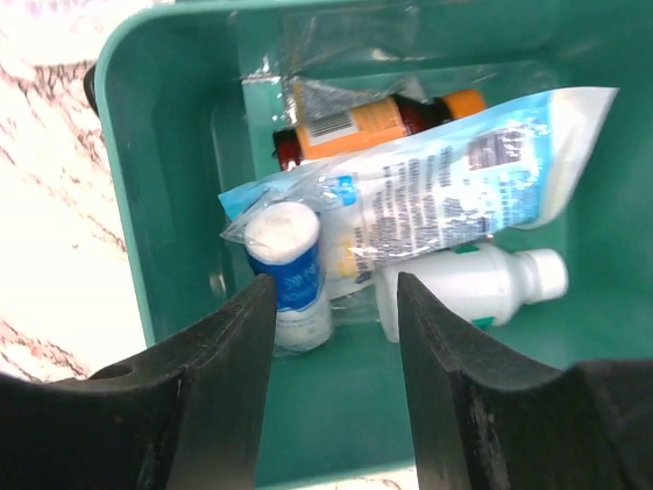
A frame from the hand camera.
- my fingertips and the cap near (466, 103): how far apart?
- 11.7 cm
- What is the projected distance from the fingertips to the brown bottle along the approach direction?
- 8.3 cm
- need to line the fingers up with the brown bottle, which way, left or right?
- Right
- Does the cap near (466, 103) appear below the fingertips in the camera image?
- No
